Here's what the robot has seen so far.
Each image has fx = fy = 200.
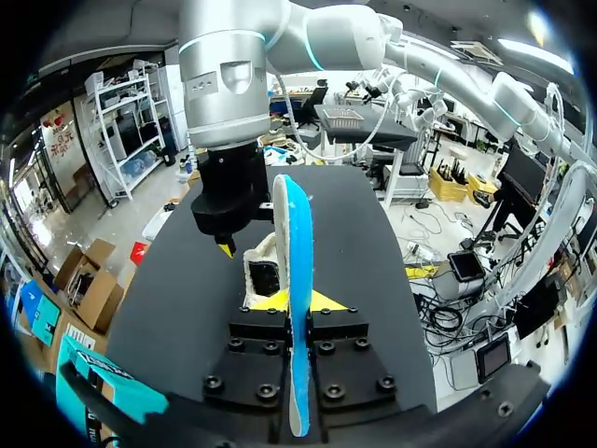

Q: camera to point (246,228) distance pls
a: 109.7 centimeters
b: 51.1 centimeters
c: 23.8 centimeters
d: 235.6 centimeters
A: b
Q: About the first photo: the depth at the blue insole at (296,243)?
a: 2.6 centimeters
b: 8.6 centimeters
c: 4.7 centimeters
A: b
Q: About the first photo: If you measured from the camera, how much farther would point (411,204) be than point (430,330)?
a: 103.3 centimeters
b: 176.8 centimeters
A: a
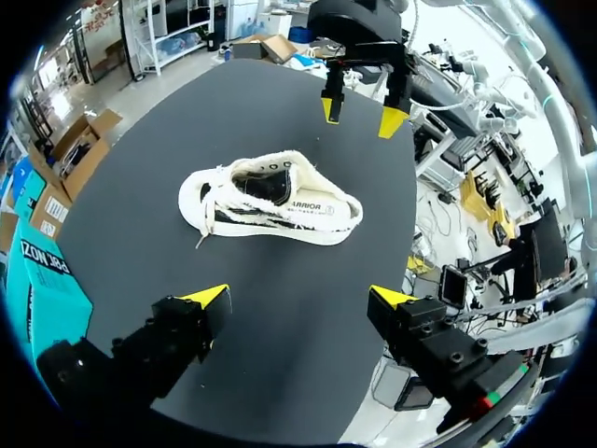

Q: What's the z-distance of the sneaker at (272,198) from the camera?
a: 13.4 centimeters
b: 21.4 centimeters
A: b
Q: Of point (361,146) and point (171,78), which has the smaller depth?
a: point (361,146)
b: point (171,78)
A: a
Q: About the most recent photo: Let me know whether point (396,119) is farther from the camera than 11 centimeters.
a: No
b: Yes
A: b
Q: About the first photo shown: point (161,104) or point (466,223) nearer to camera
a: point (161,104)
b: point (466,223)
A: b
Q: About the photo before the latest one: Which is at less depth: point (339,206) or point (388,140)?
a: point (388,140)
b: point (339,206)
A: b
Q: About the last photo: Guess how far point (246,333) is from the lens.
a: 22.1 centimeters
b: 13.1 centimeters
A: a
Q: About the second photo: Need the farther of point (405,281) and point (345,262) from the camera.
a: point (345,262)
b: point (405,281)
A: b
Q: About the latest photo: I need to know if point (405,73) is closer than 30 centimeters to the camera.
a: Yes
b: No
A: a
